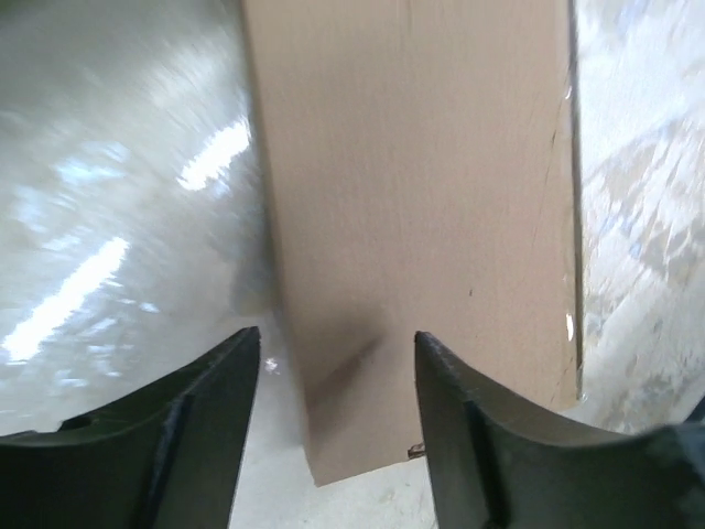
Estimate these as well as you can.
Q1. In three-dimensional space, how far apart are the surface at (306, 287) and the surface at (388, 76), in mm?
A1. about 82 millimetres

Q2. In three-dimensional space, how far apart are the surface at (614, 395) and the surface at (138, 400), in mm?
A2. about 268 millimetres

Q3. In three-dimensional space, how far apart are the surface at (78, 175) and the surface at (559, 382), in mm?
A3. about 220 millimetres

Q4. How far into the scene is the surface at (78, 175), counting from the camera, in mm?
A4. about 158 millimetres

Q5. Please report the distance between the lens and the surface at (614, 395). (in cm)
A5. about 25.8 centimetres

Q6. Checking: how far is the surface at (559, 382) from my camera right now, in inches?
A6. about 7.8 inches

